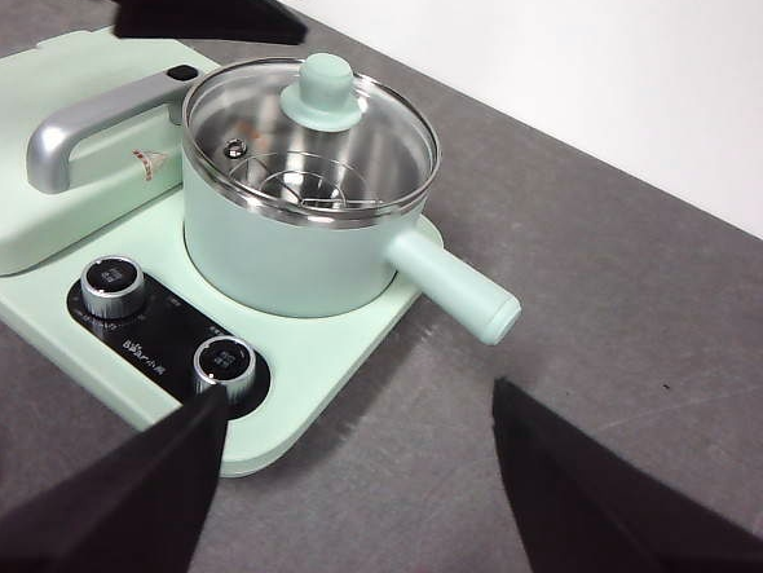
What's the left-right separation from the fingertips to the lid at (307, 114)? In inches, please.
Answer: 1.2 in to the left.
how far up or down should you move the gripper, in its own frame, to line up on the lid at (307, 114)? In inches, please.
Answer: 1.1 in up.
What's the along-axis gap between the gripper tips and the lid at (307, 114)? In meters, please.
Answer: 0.240 m.
